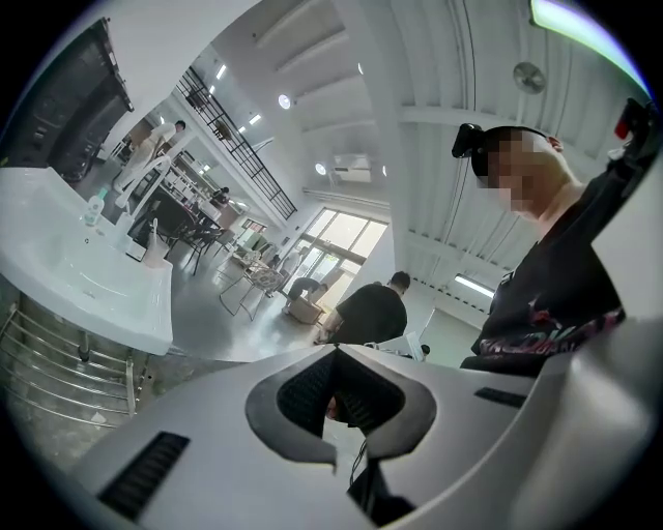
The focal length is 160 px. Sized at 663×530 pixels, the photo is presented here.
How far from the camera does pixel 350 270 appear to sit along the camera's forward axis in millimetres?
4928

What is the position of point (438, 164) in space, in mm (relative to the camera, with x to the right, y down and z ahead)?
(1148, -1134, 1346)

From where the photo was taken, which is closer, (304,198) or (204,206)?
(204,206)

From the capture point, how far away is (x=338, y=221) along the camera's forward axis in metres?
5.869

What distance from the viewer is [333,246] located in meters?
5.452

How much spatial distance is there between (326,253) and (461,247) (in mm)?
4113

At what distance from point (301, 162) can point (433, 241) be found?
6.054 meters

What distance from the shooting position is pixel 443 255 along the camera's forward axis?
223.1cm

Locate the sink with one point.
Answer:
(74, 272)

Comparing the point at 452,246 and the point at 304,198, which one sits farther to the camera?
the point at 304,198

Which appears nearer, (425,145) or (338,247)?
(425,145)

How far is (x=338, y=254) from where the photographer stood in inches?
209.40

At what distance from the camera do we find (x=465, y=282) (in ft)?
6.694

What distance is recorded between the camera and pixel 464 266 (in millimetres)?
2074

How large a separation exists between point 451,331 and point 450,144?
12.483 feet

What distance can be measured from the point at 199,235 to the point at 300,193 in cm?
567.2

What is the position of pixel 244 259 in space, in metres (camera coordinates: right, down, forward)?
(-1.843, -0.167, 3.008)

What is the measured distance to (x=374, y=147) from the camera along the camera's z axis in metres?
4.084
